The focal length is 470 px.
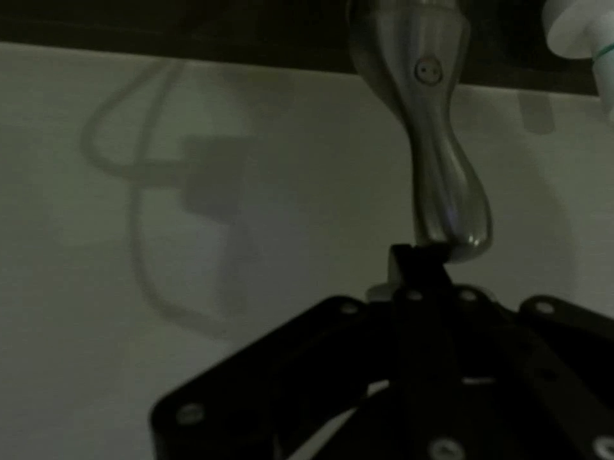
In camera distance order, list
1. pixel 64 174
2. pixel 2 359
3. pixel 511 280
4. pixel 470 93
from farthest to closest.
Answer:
pixel 470 93, pixel 511 280, pixel 64 174, pixel 2 359

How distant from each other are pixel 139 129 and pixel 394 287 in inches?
7.39

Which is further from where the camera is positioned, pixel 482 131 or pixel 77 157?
pixel 482 131

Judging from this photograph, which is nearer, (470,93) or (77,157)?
(77,157)

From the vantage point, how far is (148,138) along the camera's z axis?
0.268 meters

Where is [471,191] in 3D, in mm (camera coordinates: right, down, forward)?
(51, -12, 144)

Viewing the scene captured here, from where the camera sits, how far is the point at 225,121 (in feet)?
0.910

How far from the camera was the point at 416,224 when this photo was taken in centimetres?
14.5

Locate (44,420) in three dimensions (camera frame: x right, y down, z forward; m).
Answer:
(-0.125, 0.091, 0.230)

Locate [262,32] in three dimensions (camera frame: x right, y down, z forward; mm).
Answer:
(-24, -109, 261)

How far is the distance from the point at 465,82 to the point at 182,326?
0.764ft

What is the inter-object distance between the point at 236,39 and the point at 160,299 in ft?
0.489

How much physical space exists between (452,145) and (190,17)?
16.8 centimetres

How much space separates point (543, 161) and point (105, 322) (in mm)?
284

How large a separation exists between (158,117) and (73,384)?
14.7cm

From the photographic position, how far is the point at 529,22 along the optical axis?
0.257 m

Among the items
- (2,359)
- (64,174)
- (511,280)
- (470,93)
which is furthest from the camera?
(470,93)

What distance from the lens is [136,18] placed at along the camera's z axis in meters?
0.250

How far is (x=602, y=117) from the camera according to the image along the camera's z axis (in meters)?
0.323

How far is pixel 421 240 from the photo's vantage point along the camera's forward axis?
0.144 meters

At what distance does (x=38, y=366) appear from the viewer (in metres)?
0.235

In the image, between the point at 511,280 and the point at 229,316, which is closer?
the point at 229,316

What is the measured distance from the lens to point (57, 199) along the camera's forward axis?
0.834ft
